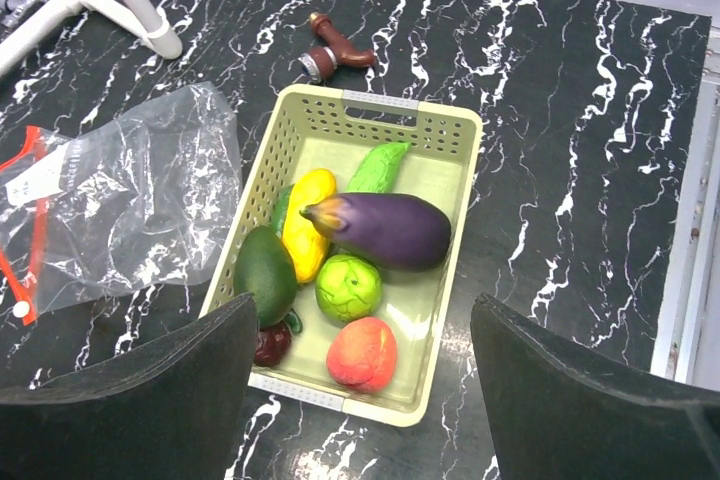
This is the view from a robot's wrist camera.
whats the distance to the white label at <33, 185> from the gripper fingers
I need it in cm. Digits only. 44.2
Looking at the image, does the wrinkled green round fruit sit to the right of the end effector? No.
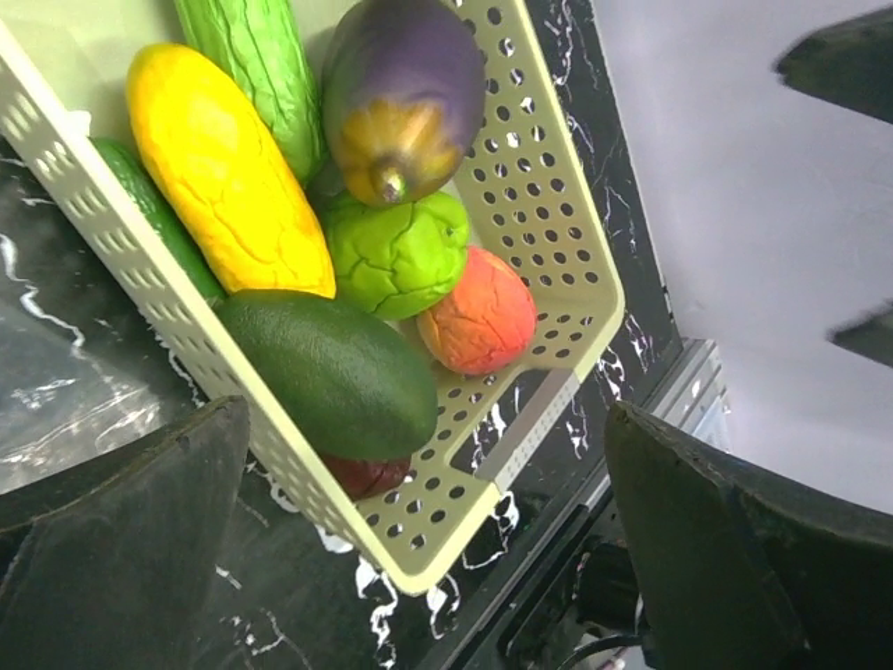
whats the distance to the green round fruit at <396, 244> from the gripper fingers
I need it in cm. Digits only. 12.5
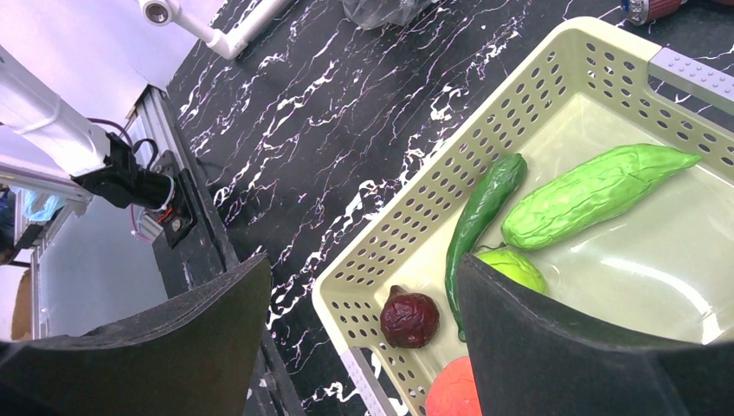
whats the distance to the red-orange tomato from the gripper fingers
I need it in cm. Digits only. 16.5
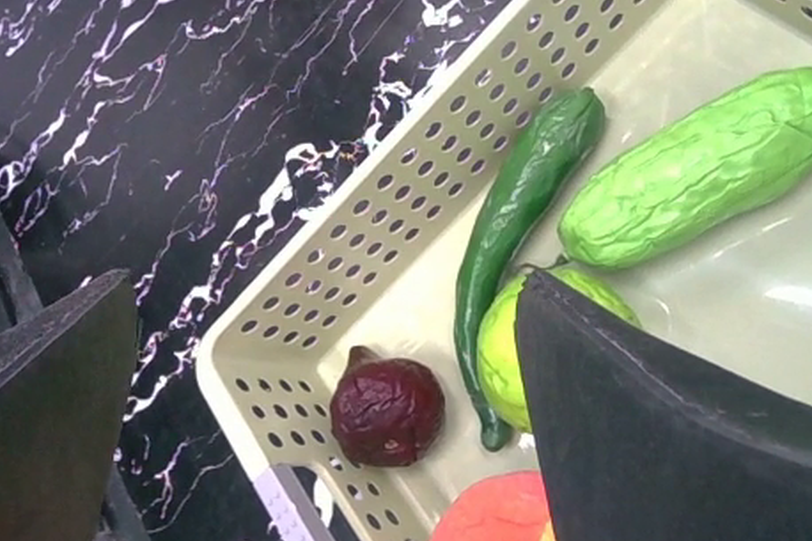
whats the distance to the slim dark green vegetable at <555, 142> from the gripper fingers
I need it in cm. Digits only. 21.3
